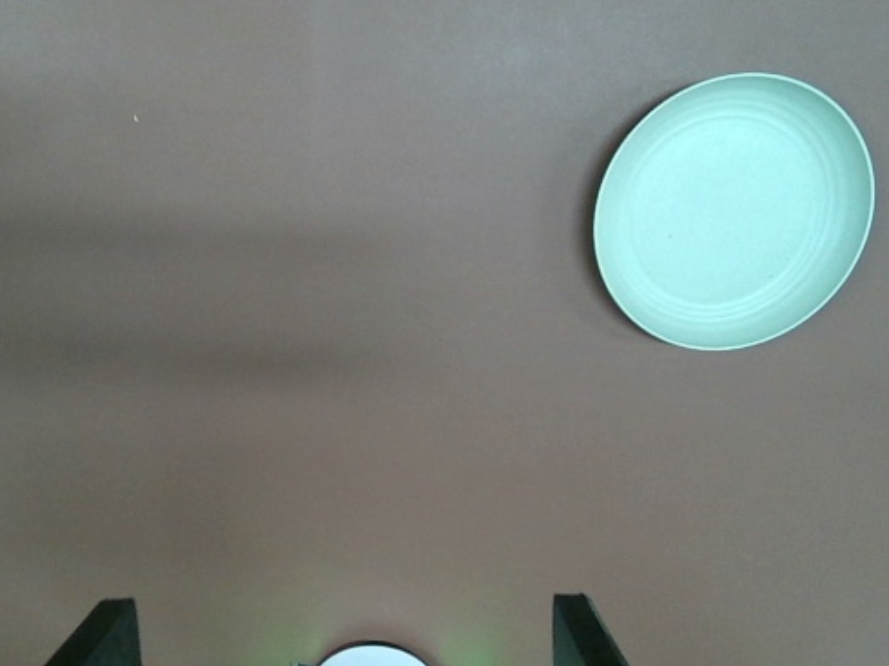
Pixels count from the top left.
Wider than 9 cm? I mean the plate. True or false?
True.
